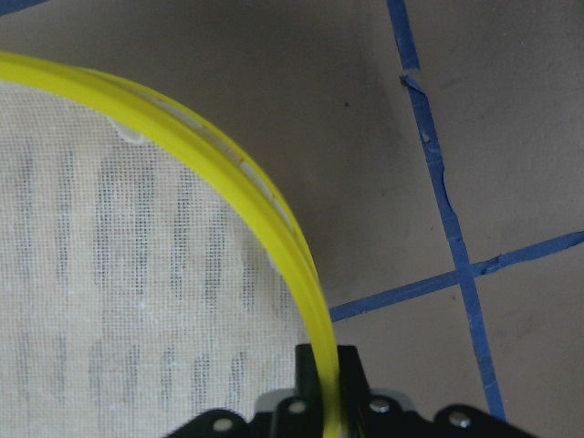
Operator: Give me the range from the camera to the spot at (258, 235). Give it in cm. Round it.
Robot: 11 cm
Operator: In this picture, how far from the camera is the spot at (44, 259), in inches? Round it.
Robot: 6 in
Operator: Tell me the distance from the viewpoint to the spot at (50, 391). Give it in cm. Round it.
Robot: 16 cm
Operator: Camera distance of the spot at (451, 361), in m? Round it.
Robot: 0.29 m
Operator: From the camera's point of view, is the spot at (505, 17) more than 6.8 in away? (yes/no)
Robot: yes
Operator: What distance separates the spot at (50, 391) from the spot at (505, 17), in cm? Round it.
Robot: 30 cm
